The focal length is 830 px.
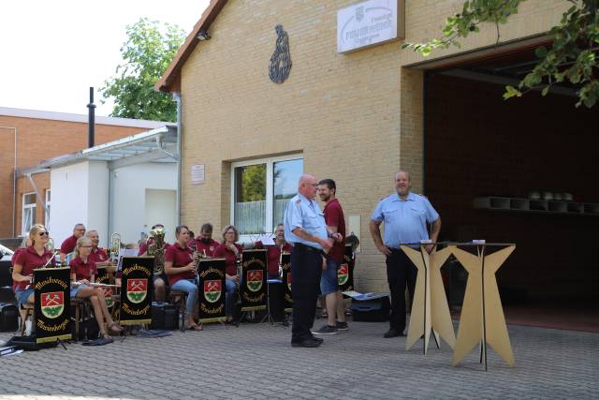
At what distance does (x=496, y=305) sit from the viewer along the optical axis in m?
8.20

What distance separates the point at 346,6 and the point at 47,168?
16567mm

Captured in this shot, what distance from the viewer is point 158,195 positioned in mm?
26500

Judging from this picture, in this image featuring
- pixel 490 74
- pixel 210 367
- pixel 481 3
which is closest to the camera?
pixel 481 3

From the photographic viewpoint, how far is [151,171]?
25.9m

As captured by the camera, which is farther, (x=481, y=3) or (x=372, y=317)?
(x=372, y=317)

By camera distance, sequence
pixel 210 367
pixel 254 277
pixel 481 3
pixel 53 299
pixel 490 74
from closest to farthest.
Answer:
1. pixel 481 3
2. pixel 210 367
3. pixel 53 299
4. pixel 254 277
5. pixel 490 74

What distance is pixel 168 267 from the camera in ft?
39.5

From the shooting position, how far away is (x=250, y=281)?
40.4 ft

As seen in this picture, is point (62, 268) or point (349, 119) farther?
point (349, 119)

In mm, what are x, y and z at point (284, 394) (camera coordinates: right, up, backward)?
(-128, -1615, -6883)

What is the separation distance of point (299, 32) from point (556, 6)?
584 centimetres

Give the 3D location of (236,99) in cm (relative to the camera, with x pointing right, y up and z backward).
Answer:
(-131, 208, -1722)

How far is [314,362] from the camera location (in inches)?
335

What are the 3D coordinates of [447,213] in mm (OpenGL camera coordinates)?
(2798, -247, -15648)

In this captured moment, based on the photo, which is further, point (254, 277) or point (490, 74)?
point (490, 74)

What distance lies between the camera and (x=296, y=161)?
52.8ft

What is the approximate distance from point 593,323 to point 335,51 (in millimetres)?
6304

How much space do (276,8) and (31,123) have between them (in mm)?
22665

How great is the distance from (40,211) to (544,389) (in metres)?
27.1

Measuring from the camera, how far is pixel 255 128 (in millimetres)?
16609

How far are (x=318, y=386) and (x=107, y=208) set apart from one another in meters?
18.9

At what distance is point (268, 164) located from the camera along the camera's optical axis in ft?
55.3
